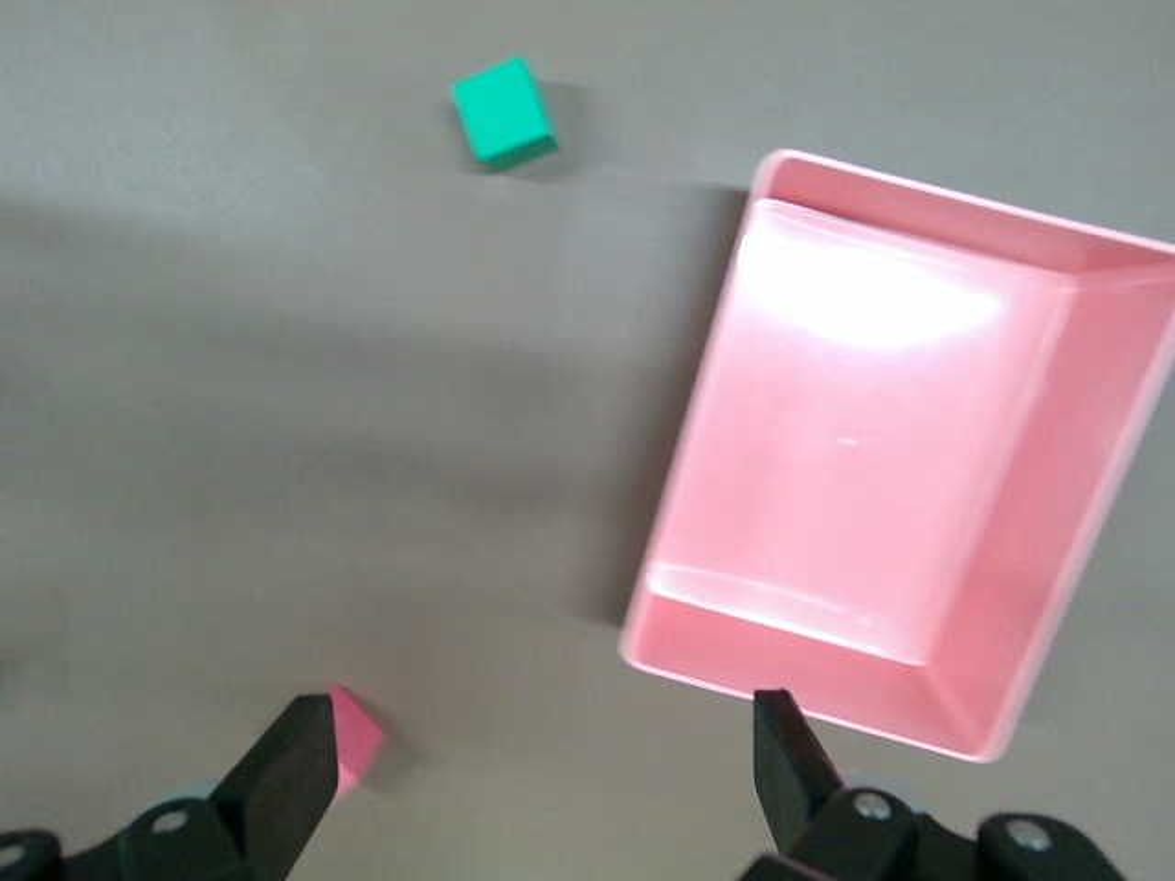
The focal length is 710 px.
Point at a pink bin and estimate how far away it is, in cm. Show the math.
Pixel: (1085, 479)
Edge pixels: (832, 721), (984, 200)
Size in pixels = sqrt((984 - 832)^2 + (721 - 200)^2) = 543 px
Real size ≈ 32.4 cm
Depth = focal length * real size / size in pixels = 710 * 32.4 / 543 = 42.4 cm
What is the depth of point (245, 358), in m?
0.541
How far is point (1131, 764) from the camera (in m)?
0.539
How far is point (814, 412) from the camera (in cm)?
50.7
